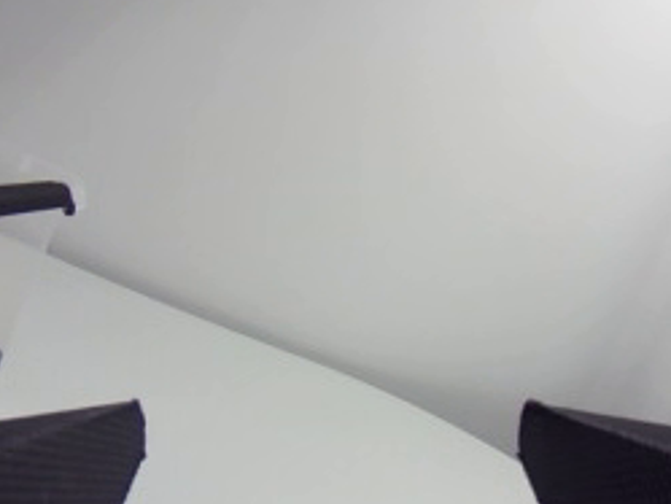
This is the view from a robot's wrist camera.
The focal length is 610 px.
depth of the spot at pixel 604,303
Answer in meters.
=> 0.801 m.
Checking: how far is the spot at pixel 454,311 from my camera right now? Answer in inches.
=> 31.2 in.
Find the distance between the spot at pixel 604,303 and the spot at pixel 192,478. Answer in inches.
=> 24.1 in.
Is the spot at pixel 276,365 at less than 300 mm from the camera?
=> No.
